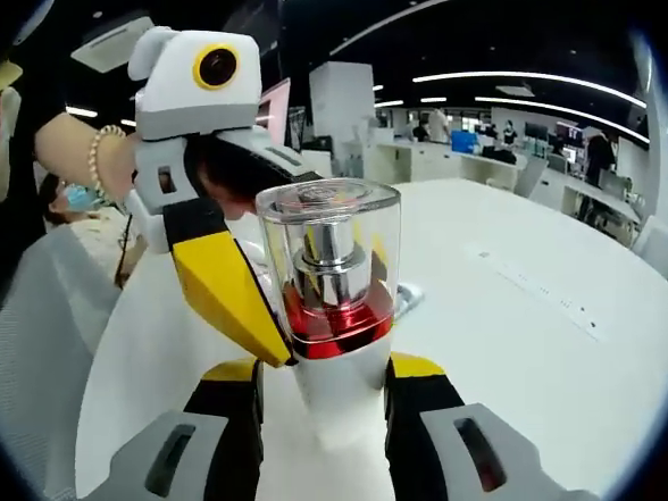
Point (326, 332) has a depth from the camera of 6.9 centimeters.
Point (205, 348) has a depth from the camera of 21.5 centimeters.
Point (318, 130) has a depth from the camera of 440.9 centimeters.
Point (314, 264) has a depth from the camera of 6.3 centimeters.
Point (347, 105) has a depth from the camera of 409.2 centimeters.
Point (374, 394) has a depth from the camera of 8.8 centimeters.
